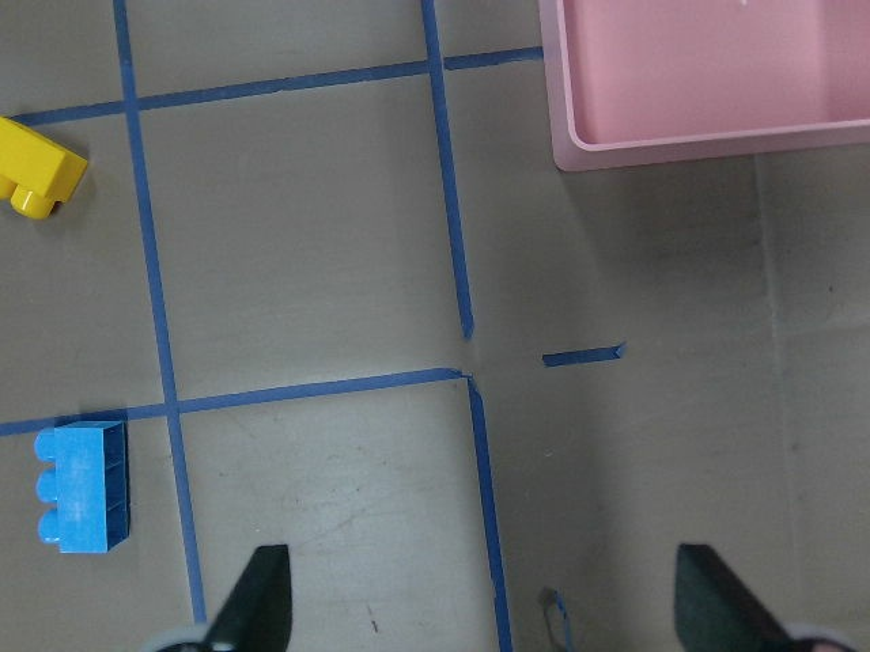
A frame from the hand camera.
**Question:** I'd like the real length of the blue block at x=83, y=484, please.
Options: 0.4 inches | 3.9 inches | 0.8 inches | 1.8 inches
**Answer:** 3.9 inches

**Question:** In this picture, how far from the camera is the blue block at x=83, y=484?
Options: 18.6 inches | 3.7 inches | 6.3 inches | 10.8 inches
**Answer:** 18.6 inches

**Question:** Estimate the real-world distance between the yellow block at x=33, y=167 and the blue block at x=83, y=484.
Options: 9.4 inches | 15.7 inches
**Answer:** 9.4 inches

